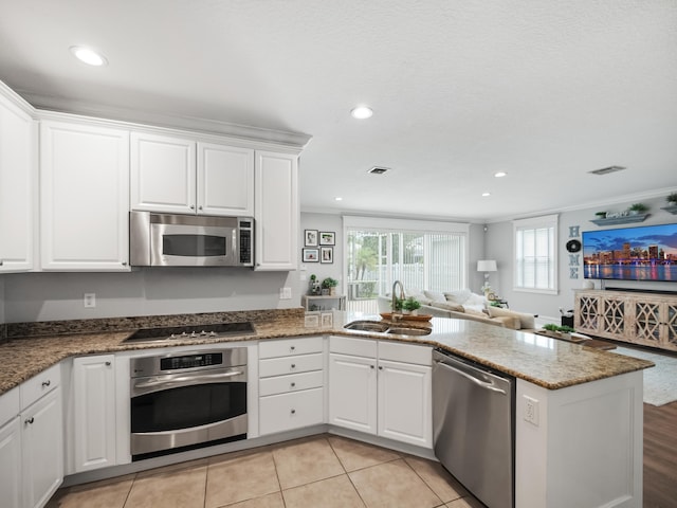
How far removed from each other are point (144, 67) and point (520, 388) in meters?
2.71

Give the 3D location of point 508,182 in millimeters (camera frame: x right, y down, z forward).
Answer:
(2398, -1008, 4539)

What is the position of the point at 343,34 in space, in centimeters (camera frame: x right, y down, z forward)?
(2, -110, 162)

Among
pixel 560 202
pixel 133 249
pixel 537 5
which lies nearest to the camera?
pixel 537 5

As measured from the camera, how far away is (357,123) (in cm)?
267

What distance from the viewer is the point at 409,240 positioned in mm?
7785

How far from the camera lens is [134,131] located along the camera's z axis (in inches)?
93.3

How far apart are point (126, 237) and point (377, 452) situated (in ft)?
7.97

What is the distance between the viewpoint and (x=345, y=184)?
475 centimetres

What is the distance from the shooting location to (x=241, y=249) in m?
2.60

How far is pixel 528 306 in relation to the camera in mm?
7293

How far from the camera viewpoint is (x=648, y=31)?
1.58 metres

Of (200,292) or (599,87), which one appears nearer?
(599,87)

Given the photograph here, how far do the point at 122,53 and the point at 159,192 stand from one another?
93 centimetres

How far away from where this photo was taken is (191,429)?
2.21 meters

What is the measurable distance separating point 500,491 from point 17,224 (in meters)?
3.16

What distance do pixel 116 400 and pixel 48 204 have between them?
1385mm

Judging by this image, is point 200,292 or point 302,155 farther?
point 302,155

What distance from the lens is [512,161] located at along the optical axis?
3.61 metres

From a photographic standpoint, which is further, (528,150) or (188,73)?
(528,150)

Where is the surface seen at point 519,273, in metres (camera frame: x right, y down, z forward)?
(4.25, 0.46, 7.53)

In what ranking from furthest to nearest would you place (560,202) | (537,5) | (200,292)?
(560,202) → (200,292) → (537,5)

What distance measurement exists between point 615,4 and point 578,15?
134 millimetres
